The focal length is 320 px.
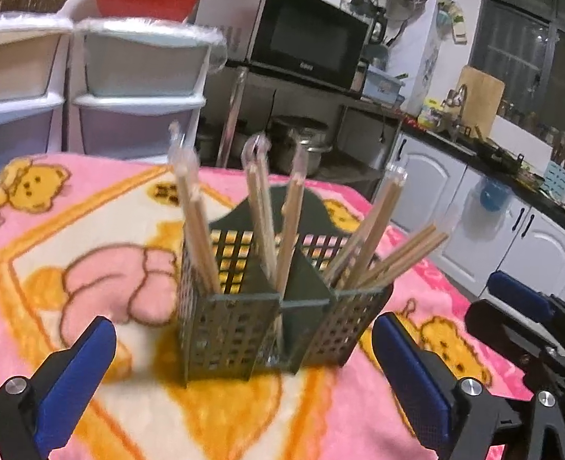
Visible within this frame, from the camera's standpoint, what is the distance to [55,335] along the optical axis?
0.749 ft

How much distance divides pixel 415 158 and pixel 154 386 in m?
1.691

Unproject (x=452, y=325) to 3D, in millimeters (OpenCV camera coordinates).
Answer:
(274, 147, 435)

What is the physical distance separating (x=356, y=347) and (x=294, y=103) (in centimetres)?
136.5

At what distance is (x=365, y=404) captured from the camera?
0.916 ft

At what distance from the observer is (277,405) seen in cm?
25.4

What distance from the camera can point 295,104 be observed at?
1.492 m

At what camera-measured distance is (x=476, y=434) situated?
0.053 meters

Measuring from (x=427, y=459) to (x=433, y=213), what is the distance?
1.565m

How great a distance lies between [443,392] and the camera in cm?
6.9

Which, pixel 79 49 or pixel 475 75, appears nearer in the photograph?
pixel 79 49

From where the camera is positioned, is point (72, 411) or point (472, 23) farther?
point (472, 23)

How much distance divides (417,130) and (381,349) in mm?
1722

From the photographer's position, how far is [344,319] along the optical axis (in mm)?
273

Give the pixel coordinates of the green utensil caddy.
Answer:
[281,314]

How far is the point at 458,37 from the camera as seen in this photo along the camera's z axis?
5.439 feet

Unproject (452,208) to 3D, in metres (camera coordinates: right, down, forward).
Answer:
(0.918, -0.116, 1.521)

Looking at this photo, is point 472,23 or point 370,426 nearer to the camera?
point 370,426
